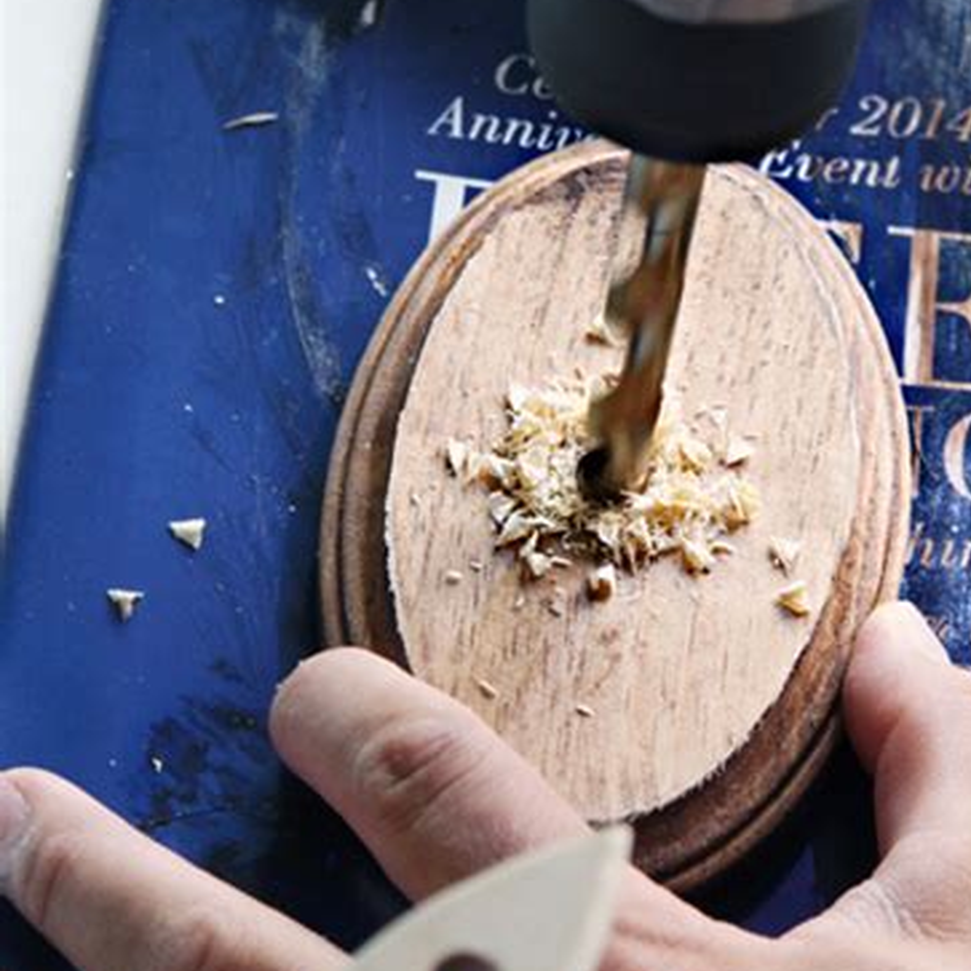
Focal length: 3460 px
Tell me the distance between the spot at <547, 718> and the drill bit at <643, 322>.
About 0.064 m

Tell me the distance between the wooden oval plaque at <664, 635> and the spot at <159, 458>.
About 0.093 m

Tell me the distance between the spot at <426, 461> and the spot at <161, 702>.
About 0.057 m

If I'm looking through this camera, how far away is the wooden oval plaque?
About 0.528 m

